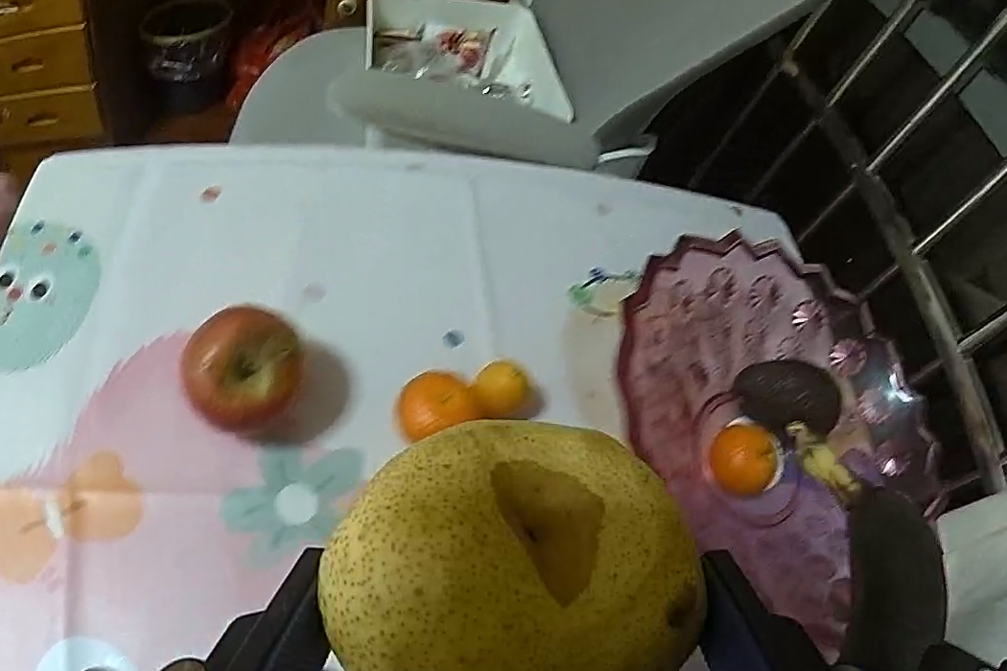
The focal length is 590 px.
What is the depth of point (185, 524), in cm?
26.4
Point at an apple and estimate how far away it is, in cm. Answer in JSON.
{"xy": [243, 360], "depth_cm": 25.6}
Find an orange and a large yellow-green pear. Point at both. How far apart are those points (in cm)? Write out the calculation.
Orange: at (434, 400), depth ≈ 29.8 cm
Large yellow-green pear: at (514, 586), depth ≈ 8.5 cm
Offset across the image ≈ 4.9 cm
Depth offset = 29.8 - 8.5 = 21.3 cm
Total distance = √(offset across the image² + depth offset²) = √(4.9² + 21.3²) = 21.9 cm
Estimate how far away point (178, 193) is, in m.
0.341
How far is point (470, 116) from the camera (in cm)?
42.5
